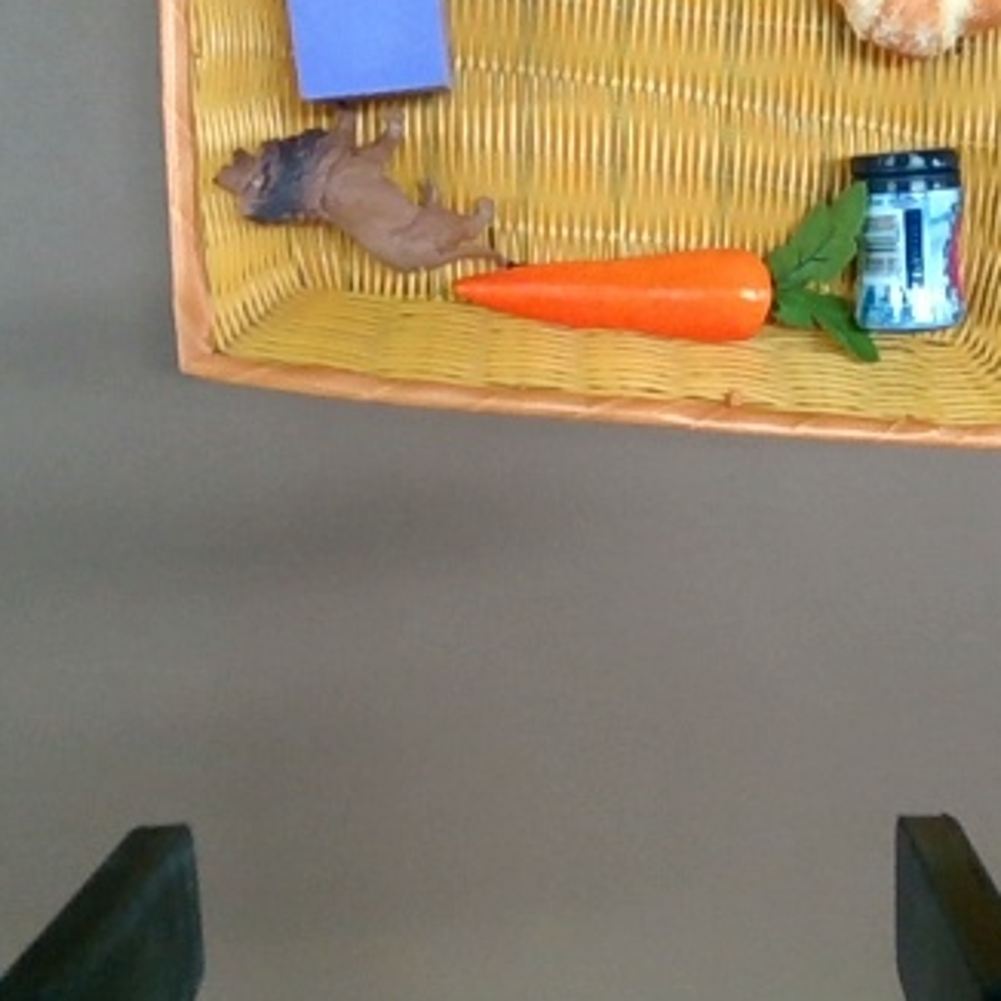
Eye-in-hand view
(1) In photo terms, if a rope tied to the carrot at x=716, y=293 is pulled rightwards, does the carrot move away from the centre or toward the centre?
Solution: Away from the centre
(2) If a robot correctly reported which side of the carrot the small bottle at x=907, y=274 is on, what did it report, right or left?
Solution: Right
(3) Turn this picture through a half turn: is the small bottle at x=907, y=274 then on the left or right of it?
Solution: Left
